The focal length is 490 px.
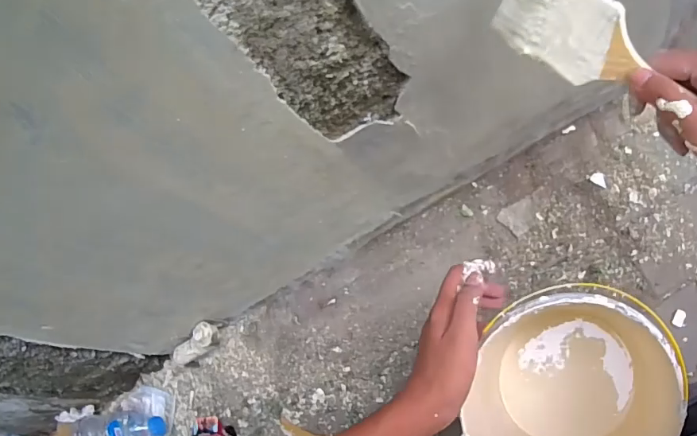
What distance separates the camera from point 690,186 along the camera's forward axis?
1.676 ft

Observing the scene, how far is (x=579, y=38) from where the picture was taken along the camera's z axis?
0.922ft

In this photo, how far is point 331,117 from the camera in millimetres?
414

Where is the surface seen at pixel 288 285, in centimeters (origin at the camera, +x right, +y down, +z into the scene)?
(-8.8, 9.5, 69.7)

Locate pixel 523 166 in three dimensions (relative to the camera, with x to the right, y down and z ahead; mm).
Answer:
(227, -68, 608)

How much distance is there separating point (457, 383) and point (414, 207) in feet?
0.981

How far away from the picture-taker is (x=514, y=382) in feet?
1.761

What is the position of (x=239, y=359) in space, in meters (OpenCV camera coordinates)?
(-0.171, 0.205, 0.701)

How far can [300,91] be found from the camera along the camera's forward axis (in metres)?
0.372

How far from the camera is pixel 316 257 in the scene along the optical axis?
0.650 m

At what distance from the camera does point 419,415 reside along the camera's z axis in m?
0.360

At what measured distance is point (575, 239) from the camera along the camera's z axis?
0.563 m

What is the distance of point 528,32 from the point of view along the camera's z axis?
301mm
